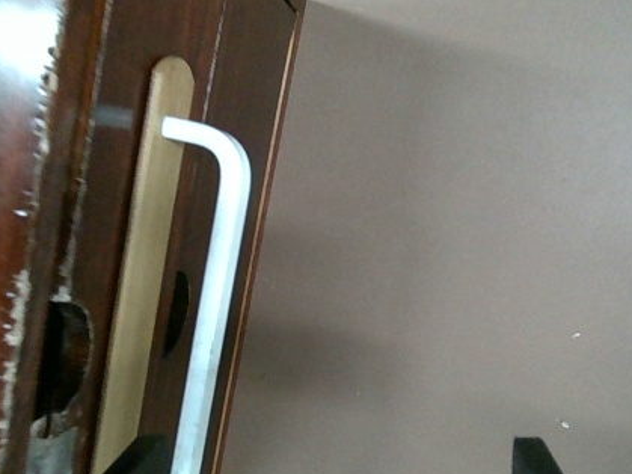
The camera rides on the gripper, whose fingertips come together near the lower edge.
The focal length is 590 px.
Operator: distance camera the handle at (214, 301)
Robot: Approx. 0.204 meters
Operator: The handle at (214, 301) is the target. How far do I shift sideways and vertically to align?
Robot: Left: 0.046 meters, then up: 0.040 meters
